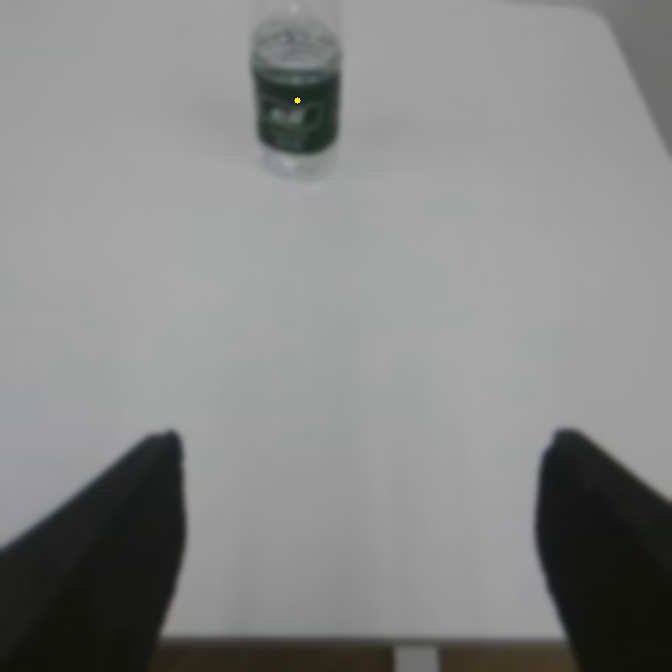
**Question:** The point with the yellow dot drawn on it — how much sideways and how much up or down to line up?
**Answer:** Adjust 3.2 centimetres to the left and 1.3 centimetres up.

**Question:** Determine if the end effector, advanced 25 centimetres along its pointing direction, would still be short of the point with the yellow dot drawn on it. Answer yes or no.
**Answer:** yes

